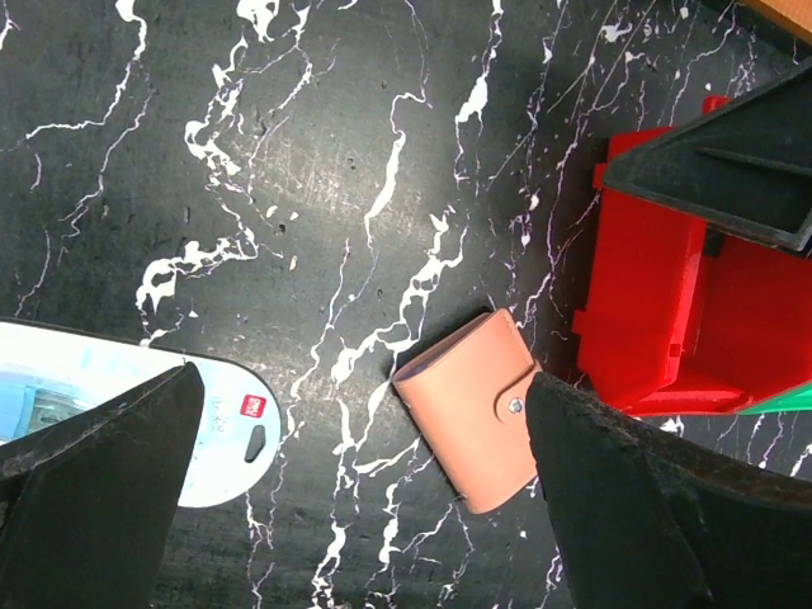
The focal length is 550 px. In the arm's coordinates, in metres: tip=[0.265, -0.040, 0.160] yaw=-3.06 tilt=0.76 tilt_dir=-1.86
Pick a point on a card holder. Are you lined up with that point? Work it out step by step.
Card holder: pixel (471, 412)
Going straight down, the gripper lands at: (270, 297)
Offset right in the picture ≈ 0.108 m
Offset up in the picture ≈ -0.067 m
Picture right, in the arm's axes = (cos(yaw), sin(yaw)) = (cos(-3.06), sin(-3.06)) = (-0.997, -0.082)
Picture up, in the arm's axes = (-sin(yaw), cos(yaw)) = (0.082, -0.997)
Move = offset right × picture right + offset up × picture up = 0.108 × (-0.997, -0.082) + (-0.067) × (0.082, -0.997) = (-0.113, 0.058) m
New position = tip + move = (0.265, -0.040) + (-0.113, 0.058) = (0.152, 0.018) m
Length of the move = √((-0.113)² + 0.058²) = 0.127 m
Lined up (within 0.02 m)? 0.127 ≥ 0.02, so no
